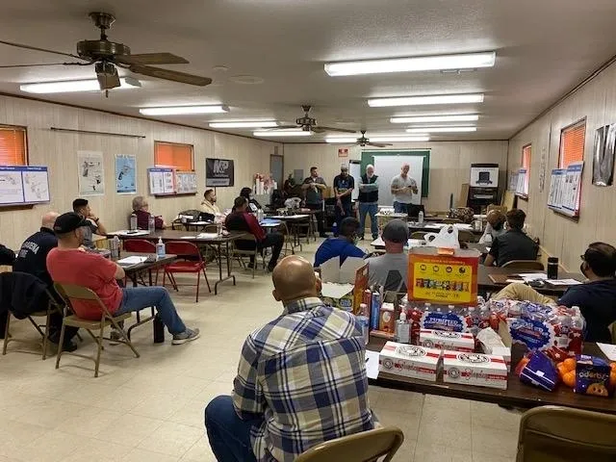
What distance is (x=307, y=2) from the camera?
8.46ft

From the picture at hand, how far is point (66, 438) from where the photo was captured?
8.71 feet

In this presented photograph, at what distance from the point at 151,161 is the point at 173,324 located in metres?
4.75

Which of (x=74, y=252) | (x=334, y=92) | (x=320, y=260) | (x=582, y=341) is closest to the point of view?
(x=582, y=341)

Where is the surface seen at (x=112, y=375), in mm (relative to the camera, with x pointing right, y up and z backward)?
(-1498, -1108, -3498)

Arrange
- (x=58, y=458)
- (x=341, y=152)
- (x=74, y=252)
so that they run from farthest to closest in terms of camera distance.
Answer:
(x=341, y=152)
(x=74, y=252)
(x=58, y=458)

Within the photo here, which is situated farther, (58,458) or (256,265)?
(256,265)

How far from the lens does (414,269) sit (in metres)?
2.23

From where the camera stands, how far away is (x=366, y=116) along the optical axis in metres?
7.44

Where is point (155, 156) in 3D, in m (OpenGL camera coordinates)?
(-2.75, 1.34, -8.23)

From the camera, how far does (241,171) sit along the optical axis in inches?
439

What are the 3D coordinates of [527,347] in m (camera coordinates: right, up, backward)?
(0.96, -0.51, -2.00)

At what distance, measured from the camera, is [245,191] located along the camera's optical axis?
28.7 ft

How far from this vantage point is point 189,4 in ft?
8.69

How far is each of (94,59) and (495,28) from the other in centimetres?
260

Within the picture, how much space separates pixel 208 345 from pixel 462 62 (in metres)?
3.21

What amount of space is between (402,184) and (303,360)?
8.61m

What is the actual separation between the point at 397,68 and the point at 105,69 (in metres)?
2.25

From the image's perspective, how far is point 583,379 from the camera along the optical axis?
5.48 feet

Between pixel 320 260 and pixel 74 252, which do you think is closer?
pixel 74 252

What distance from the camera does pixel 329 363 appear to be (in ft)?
4.77

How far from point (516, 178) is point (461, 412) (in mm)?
7330

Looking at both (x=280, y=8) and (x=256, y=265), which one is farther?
(x=256, y=265)
